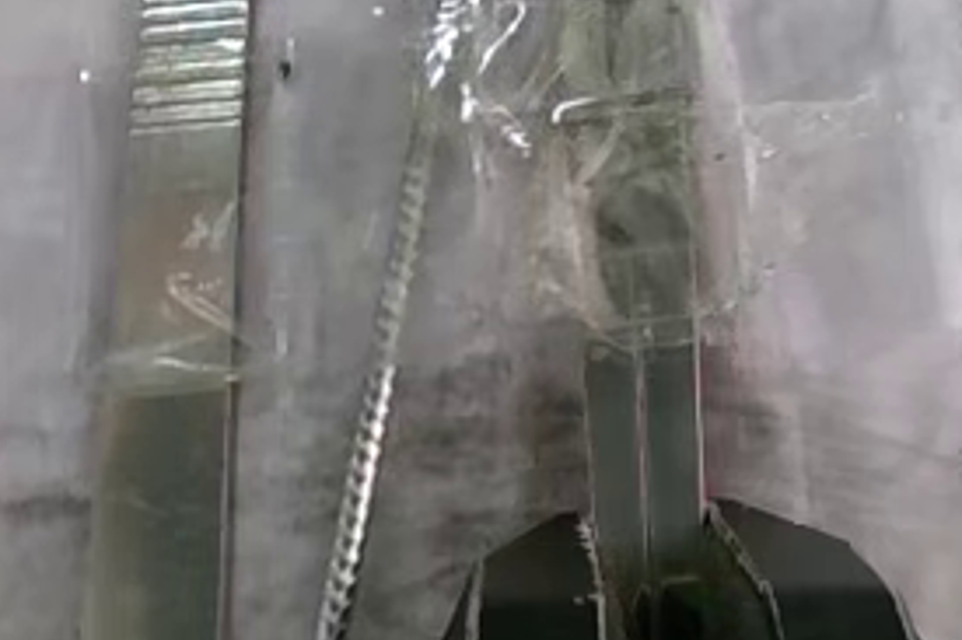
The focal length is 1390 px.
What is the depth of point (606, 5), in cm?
12.3
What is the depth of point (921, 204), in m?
0.119
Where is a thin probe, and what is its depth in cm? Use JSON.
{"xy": [372, 435], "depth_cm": 12.0}
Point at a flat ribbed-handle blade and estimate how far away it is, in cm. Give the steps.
Position in the image: (173, 295)
Endpoints: (118, 259), (237, 265)
Apparent span = sqrt((237 - 118)^2 + (265 - 259)^2) = 119 px
Real span: about 1.1 cm
Distance = focal length * real span / apparent span = 1390 * 1.1 / 119 = 12.8 cm
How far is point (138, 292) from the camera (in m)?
0.125
